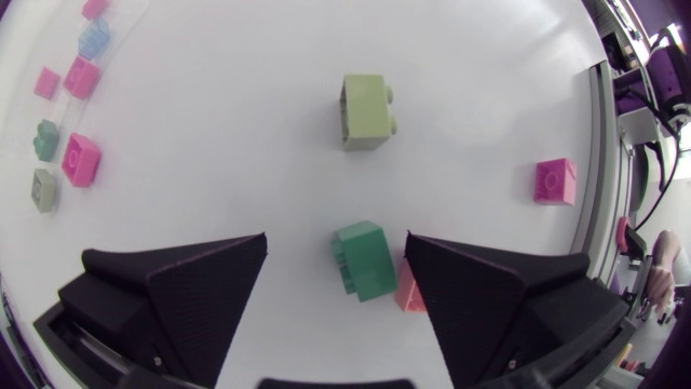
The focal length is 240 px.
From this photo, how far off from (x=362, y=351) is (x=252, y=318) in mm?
73

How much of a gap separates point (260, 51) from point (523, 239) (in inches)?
8.98

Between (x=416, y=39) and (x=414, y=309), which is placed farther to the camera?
(x=416, y=39)

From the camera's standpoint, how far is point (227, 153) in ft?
0.43

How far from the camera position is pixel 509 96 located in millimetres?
148

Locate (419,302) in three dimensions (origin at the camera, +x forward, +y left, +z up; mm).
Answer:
(112, -44, -66)

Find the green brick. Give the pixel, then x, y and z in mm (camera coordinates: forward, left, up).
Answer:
(366,259), at (101, -13, -36)

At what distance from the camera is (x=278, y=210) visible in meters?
0.13

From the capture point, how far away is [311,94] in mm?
137

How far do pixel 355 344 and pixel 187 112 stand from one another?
0.18 m

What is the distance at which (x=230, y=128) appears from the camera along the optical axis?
0.13 meters

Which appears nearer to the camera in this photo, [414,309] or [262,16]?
[414,309]

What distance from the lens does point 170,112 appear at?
0.13 metres

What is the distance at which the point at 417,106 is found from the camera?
0.462ft

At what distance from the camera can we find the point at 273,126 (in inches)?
5.28

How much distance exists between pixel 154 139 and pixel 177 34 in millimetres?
85

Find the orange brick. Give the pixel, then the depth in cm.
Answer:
[410, 292], 11.0 cm

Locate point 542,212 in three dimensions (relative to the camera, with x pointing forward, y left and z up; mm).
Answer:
(143, -167, -29)
